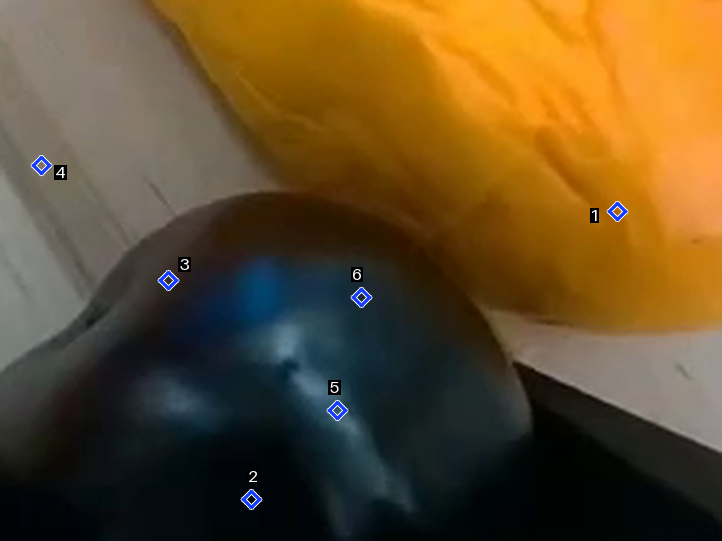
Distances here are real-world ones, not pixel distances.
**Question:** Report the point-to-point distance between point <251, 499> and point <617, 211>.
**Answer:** 4.6 cm

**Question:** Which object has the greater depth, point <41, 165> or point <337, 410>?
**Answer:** Point <41, 165>

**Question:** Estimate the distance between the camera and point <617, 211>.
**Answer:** 9.8 cm

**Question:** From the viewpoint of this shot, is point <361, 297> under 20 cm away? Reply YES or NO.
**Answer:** YES

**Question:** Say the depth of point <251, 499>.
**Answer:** 7.6 cm

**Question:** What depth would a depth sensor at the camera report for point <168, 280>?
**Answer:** 8.4 cm

